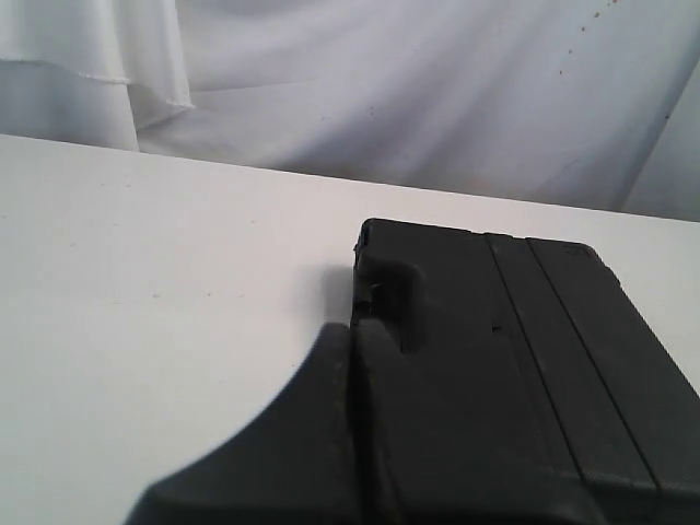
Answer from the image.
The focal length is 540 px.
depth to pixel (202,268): 19.5in
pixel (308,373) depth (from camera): 3.6in
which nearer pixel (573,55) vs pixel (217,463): Pixel (217,463)
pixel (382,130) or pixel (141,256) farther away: Pixel (382,130)
